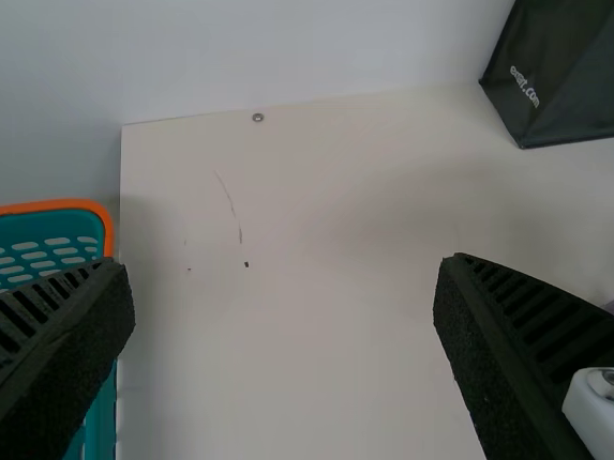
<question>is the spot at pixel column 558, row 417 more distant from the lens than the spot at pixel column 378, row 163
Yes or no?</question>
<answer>no</answer>
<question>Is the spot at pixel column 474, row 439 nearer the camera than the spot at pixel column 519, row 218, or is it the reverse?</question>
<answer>the spot at pixel column 474, row 439</answer>
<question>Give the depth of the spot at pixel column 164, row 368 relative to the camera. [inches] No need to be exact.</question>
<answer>around 15 inches</answer>
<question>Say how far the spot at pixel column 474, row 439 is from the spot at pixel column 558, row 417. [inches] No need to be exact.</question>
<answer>around 13 inches</answer>
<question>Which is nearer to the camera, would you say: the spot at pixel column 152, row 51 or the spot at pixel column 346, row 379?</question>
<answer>the spot at pixel column 346, row 379</answer>
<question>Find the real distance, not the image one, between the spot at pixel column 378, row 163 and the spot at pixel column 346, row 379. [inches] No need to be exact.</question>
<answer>around 10 inches</answer>
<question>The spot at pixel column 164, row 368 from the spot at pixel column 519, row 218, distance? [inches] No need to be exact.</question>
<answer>around 16 inches</answer>
